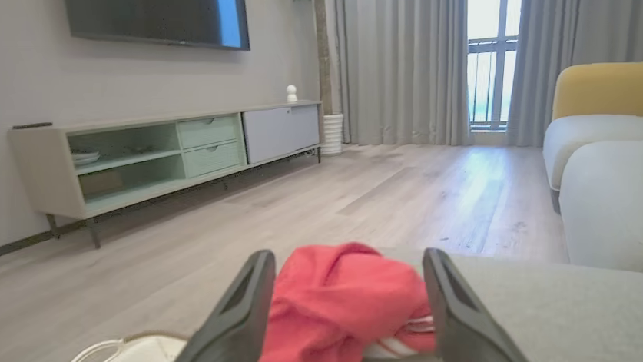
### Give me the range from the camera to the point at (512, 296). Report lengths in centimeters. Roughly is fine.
35cm

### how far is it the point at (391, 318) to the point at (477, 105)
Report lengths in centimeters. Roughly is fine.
385cm

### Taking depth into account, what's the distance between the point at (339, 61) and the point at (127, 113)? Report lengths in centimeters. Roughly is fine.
249cm

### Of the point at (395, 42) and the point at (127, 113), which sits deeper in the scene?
the point at (395, 42)

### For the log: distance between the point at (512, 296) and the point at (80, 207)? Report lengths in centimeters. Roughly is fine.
170cm

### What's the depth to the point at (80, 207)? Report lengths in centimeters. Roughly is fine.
158cm

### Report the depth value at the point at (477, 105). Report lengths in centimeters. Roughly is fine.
370cm

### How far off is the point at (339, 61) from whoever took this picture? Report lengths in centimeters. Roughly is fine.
411cm

